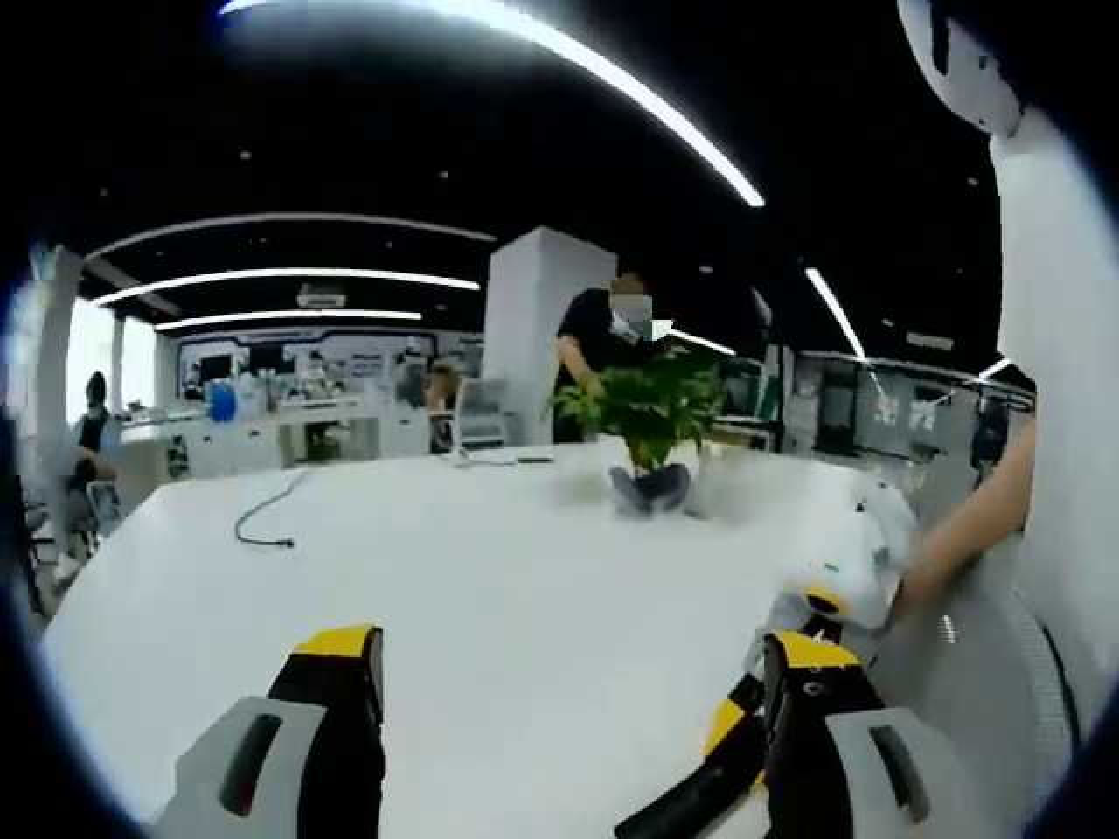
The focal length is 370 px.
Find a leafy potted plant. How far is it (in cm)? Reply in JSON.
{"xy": [658, 406], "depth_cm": 71.4}
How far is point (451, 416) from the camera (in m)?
2.832
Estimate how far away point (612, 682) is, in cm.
27.7
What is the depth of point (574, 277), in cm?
319.9
